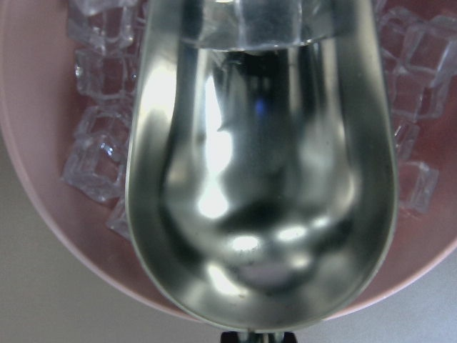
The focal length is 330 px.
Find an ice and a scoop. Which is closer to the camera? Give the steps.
Ice: pixel (418, 178), depth ≈ 16.8 cm
Scoop: pixel (260, 198), depth ≈ 14.1 cm
Compare the depths: 14.1 < 16.8
Answer: scoop
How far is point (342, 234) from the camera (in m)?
0.130
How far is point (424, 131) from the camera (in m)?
0.167
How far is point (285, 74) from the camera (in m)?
0.138
